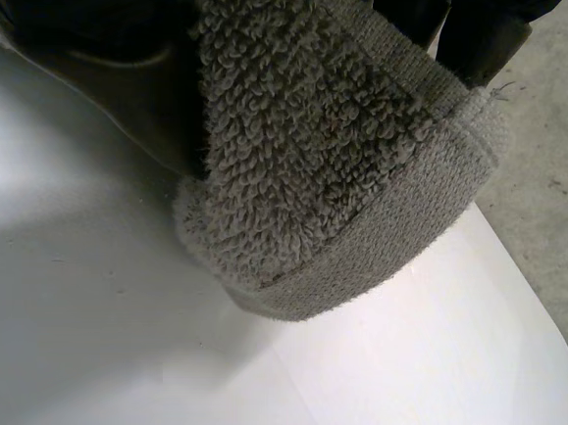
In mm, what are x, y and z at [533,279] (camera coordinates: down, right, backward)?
(106, 393, -602)

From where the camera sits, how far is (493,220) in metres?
0.616

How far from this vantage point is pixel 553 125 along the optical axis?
54.7 cm

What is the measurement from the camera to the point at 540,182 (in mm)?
570

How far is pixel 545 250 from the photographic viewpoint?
58.4cm

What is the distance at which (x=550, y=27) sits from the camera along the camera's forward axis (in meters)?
0.527

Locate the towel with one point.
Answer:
(337, 163)

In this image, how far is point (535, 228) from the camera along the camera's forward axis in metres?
0.587

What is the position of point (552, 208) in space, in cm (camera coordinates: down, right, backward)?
(-0.6, 40.0, -56.8)

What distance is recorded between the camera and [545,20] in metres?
0.527

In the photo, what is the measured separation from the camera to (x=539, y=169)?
0.568 meters
